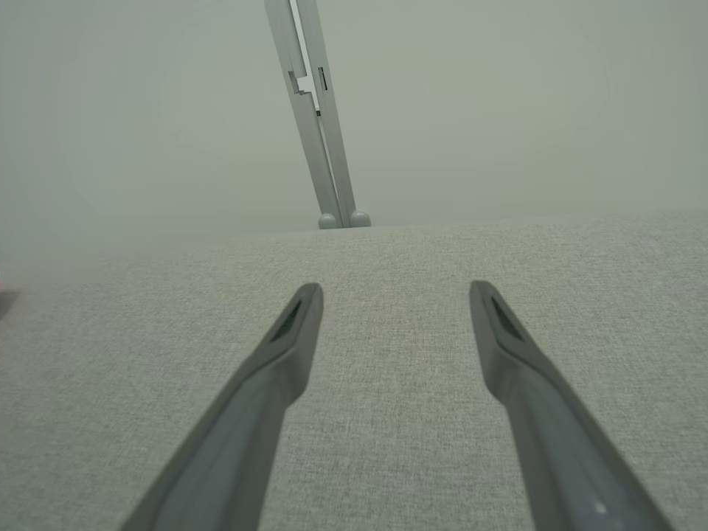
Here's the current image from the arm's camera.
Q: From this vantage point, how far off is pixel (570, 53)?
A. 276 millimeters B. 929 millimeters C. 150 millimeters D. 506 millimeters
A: D
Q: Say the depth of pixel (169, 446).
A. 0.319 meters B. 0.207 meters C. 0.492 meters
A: B
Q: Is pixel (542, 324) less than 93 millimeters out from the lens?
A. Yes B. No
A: B
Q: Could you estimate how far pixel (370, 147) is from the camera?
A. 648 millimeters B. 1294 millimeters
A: A
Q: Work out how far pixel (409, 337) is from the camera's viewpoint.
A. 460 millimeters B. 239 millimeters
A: B
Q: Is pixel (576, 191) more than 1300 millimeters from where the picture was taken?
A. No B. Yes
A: A
